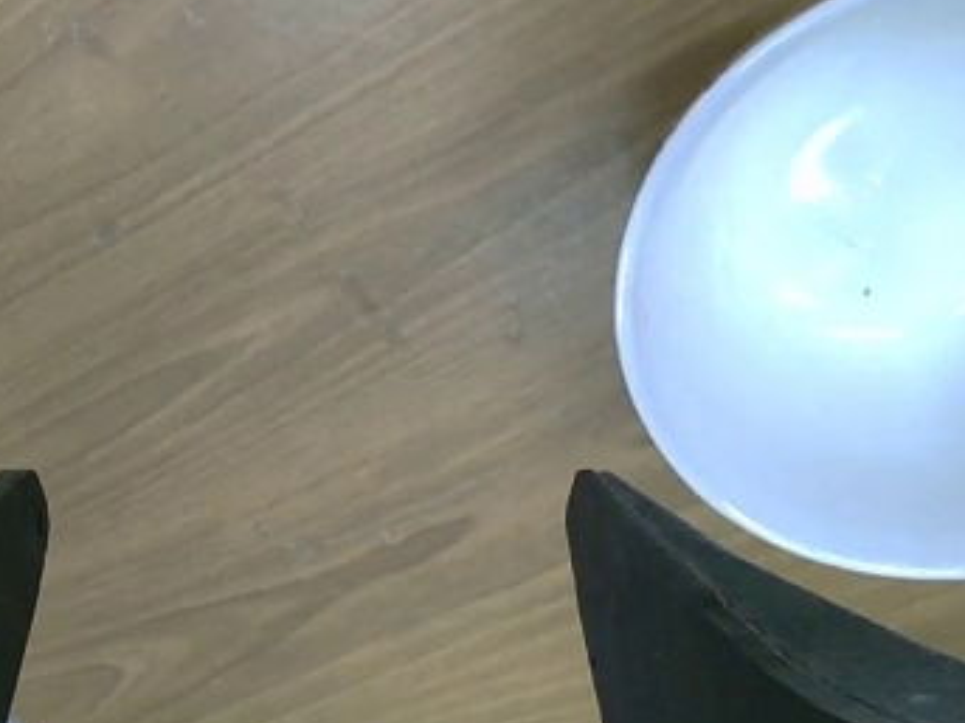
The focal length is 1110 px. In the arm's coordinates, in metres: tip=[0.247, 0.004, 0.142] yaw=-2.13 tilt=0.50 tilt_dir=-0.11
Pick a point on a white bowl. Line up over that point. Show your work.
White bowl: pixel (943, 260)
Going straight down, the gripper lands at: (448, 209)
Gap right in the picture ~ 0.108 m
Gap up in the picture ~ -0.002 m
Picture right, in the arm's axes = (cos(yaw), sin(yaw)) = (cos(-2.13), sin(-2.13)) = (-0.531, -0.848)
Picture up, in the arm's axes = (-sin(yaw), cos(yaw)) = (0.848, -0.531)
Move = gap right * picture right + gap up * picture up = 0.108 * (-0.531, -0.848) + (-0.002) * (0.848, -0.531) = (-0.059, -0.091) m
Goal = tip + move = (0.247, 0.004) + (-0.059, -0.091) = (0.188, -0.087) m
Length of the move = sqrt((-0.059)**2 + (-0.091)**2) = 0.108 m
Lined up already (within 0.02 m)? 0.108 >= 0.02, so no
